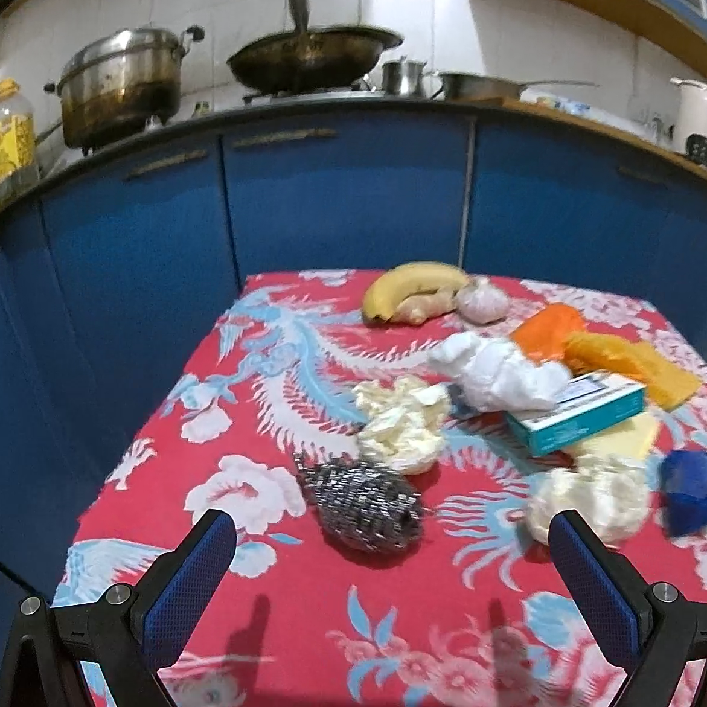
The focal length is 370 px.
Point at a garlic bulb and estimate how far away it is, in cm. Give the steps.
Pixel: (483, 300)
Edges: (462, 290), (504, 318)
Apparent size = √((504 - 462)² + (318 - 290)²) = 50 px
True size ≈ 5.0 cm
Distance = focal length · true size / apparent size = 370 · 5.0 / 50 = 37.0 cm
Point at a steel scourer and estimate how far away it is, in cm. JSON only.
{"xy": [365, 506], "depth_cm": 16.0}
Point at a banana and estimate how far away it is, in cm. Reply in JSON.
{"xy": [410, 282], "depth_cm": 38.1}
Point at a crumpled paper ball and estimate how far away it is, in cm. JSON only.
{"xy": [591, 497], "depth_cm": 15.2}
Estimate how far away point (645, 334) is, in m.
0.377
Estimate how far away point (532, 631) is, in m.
0.145
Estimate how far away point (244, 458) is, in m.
0.225
